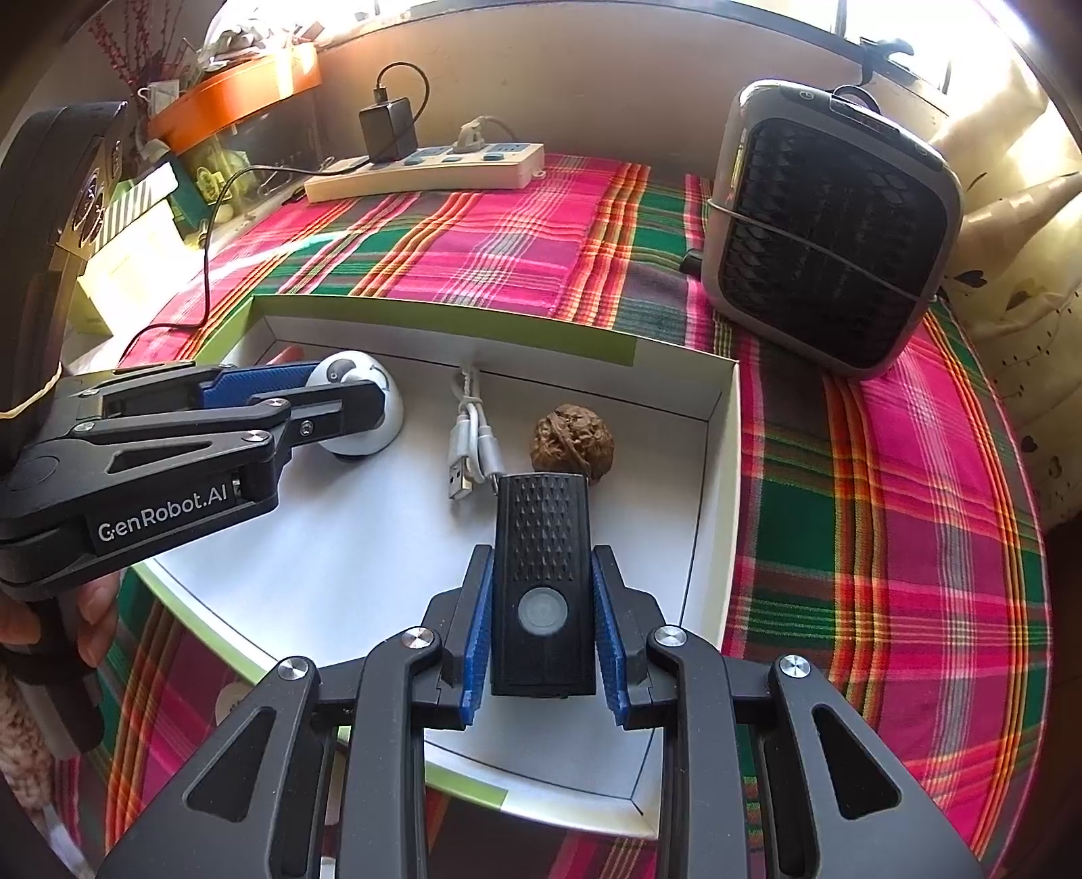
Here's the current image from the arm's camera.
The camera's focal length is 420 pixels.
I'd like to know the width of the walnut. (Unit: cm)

around 2.7 cm

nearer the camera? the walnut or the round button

the round button

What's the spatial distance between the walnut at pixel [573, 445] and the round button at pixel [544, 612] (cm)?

around 5.2 cm

